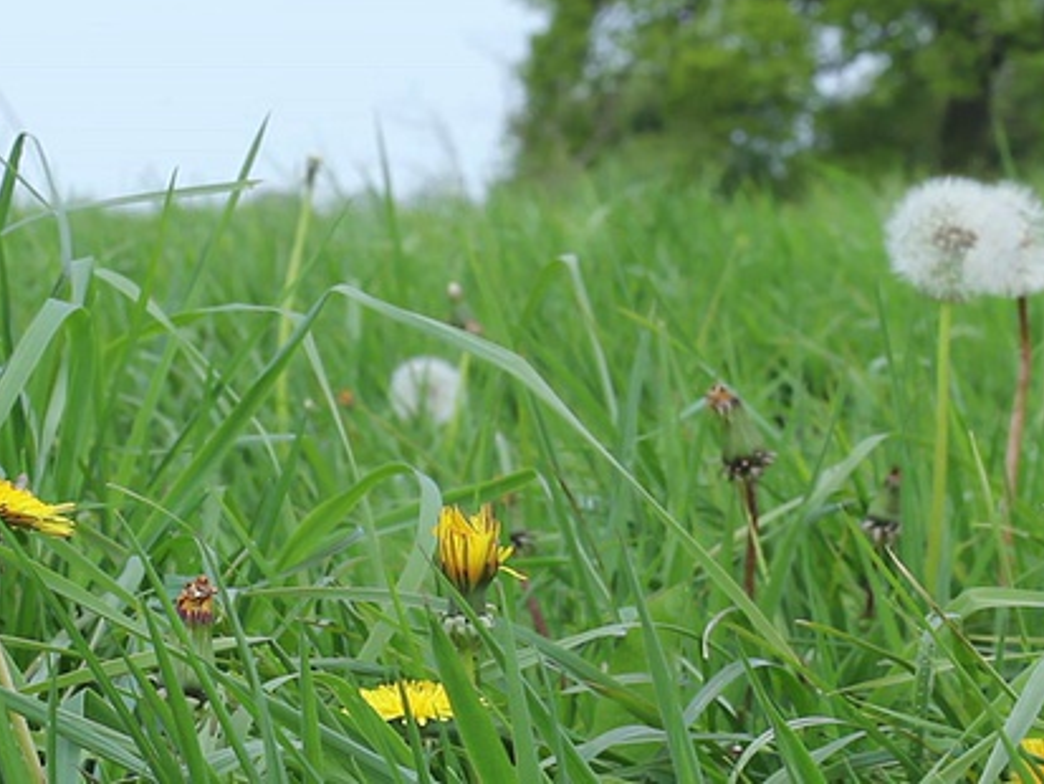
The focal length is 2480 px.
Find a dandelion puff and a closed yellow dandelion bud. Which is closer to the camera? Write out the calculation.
Dandelion puff: pixel (941, 233), depth ~ 88.8 cm
Closed yellow dandelion bud: pixel (471, 550), depth ~ 61.1 cm
Comparison: 61.1 < 88.8
Answer: closed yellow dandelion bud
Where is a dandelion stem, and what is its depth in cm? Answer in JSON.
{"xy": [939, 471], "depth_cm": 79.0}
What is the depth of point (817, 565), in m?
0.848
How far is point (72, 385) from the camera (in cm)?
76.6
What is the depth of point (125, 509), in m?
0.781
